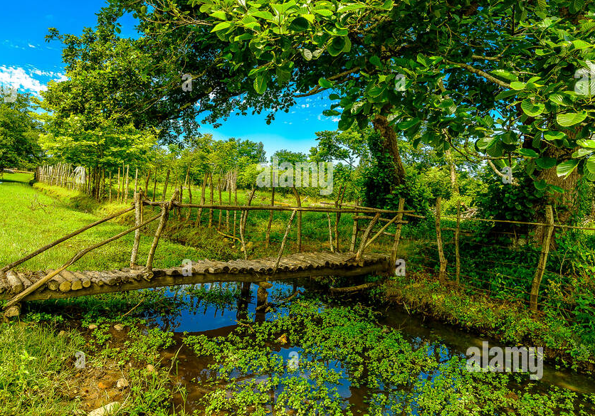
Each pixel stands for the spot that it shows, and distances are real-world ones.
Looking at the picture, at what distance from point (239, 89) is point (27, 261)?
5.44 metres

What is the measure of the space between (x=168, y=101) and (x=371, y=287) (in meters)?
6.67

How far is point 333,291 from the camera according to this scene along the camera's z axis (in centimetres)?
736

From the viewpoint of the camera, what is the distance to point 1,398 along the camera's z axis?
117 inches

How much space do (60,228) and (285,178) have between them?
29.7ft

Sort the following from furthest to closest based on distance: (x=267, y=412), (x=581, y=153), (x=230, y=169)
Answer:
(x=230, y=169) > (x=267, y=412) > (x=581, y=153)

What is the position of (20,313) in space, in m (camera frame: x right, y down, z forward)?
(-3.86, 1.48, 4.43)

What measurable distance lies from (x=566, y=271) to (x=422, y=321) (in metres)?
2.62

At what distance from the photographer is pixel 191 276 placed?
5.44 m

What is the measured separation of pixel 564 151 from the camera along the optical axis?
188 inches

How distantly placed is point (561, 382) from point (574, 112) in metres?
4.03

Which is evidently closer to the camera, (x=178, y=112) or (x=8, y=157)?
(x=178, y=112)

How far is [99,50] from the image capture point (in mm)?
7906

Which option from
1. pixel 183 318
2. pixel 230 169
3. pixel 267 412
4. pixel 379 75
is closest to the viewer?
pixel 379 75

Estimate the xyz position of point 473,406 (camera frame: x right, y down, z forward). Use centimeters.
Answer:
(203, 230, 373)

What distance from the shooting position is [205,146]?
16.9 meters

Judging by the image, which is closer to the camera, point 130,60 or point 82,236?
point 130,60

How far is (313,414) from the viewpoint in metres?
3.45

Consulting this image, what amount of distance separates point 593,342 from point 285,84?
5831mm

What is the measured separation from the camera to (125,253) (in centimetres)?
807

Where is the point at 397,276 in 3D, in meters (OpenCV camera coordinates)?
(2.25, 1.55, 7.32)

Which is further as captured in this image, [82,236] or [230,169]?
[230,169]

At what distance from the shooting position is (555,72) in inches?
95.5
